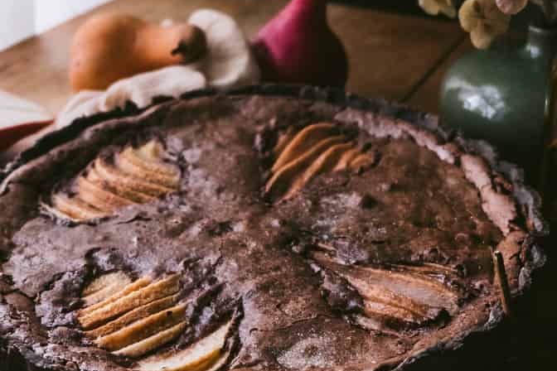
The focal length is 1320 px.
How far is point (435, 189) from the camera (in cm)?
61.8
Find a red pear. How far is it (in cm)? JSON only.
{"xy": [301, 36], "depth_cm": 75.0}
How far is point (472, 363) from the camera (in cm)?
51.1
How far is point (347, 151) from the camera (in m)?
0.65
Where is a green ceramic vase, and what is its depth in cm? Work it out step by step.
Pixel: (503, 97)
Opposite edges: (493, 145), (530, 26)
Apparent size = √((530 − 493)² + (145 − 26)²) = 125 px
Physical size ≈ 6.1 cm
Distance = focal length × physical size / apparent size = 1320 × 6.1 / 125 = 64.4 cm
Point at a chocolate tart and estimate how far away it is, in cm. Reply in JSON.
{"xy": [243, 264], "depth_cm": 56.8}
